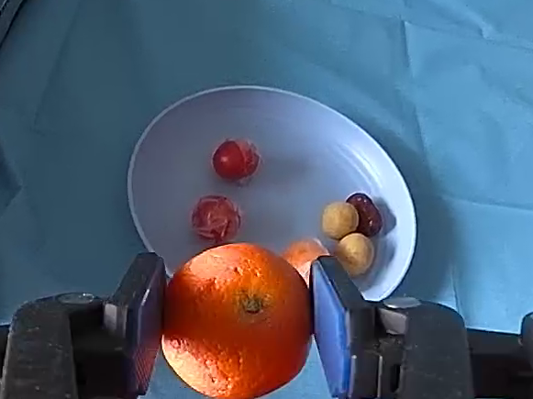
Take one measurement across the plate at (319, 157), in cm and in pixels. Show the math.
Real size ≈ 19.5 cm
Edges: (129, 167), (413, 206)
Apparent size = sqrt((413 - 129)^2 + (206 - 167)^2) = 287 px
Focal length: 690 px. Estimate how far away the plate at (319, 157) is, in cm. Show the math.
Distance from the camera = focal length * real size / apparent size = 690 * 19.5 / 287 = 46.9 cm
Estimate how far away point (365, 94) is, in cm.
56.8
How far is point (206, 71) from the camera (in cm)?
54.1
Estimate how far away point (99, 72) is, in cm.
51.5
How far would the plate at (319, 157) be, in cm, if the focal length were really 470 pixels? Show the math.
Distance from the camera = focal length * real size / apparent size = 470 * 19.5 / 287 = 31.9 cm
